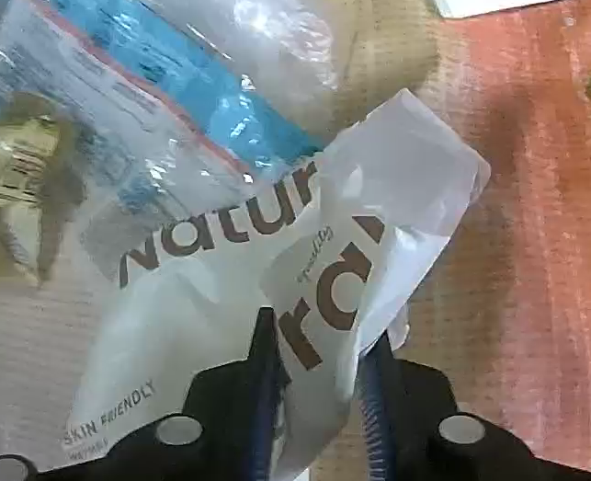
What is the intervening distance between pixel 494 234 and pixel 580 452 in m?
0.077

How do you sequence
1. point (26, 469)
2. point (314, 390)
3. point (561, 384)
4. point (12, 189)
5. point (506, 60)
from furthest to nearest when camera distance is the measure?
point (506, 60) > point (12, 189) > point (561, 384) > point (314, 390) > point (26, 469)

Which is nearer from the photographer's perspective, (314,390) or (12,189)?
(314,390)

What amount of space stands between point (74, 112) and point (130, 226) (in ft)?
0.172

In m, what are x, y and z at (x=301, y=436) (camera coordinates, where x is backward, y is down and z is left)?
(-0.103, 0.037, -0.001)

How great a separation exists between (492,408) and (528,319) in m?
0.031

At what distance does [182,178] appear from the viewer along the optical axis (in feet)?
0.664

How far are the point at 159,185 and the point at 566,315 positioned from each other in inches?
5.90

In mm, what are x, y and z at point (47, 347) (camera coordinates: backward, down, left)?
(-193, 41, 92)

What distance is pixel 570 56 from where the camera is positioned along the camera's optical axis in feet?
0.660

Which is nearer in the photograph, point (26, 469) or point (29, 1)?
point (26, 469)

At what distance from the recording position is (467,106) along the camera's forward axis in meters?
0.199

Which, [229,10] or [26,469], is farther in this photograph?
[229,10]

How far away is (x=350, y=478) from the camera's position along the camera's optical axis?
15.9 cm

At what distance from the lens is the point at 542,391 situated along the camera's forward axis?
15.8 centimetres

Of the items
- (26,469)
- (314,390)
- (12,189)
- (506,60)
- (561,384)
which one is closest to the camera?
(26,469)

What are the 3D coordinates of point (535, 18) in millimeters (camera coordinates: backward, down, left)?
(-209, -92, -101)

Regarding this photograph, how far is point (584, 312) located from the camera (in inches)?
6.53

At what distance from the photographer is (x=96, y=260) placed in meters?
0.202

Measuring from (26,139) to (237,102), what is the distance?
7.9 centimetres

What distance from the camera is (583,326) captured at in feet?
0.538

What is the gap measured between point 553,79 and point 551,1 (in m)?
0.041

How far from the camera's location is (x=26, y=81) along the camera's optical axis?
20.7 cm
